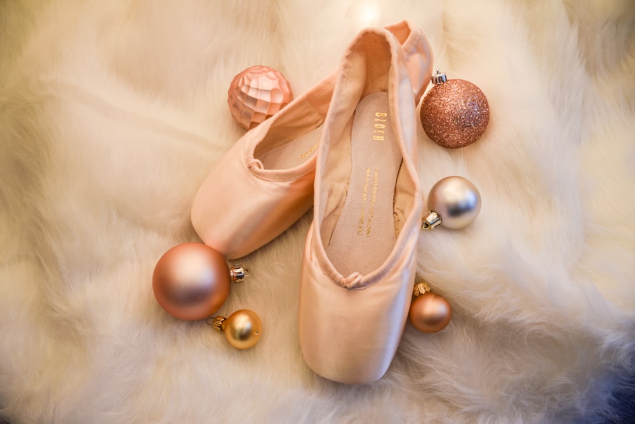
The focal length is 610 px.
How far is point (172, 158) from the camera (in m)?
0.45
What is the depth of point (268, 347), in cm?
43.4
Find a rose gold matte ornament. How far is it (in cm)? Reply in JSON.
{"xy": [193, 281], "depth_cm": 40.4}
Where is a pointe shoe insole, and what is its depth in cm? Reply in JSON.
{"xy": [367, 191], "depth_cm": 44.2}
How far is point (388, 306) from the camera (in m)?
0.38
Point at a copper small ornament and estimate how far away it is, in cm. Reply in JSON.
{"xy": [454, 112], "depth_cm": 42.9}
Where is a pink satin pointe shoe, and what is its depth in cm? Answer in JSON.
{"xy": [362, 216], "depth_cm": 43.7}
